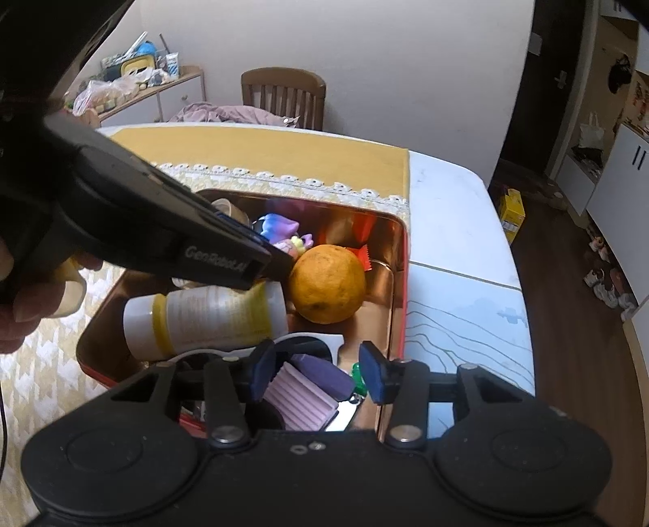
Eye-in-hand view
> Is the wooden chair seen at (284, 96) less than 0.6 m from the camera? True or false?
false
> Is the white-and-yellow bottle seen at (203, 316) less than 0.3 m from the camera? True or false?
true
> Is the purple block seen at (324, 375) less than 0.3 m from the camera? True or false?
true
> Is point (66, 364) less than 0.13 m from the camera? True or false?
false
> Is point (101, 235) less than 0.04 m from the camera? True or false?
false
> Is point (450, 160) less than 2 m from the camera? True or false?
true
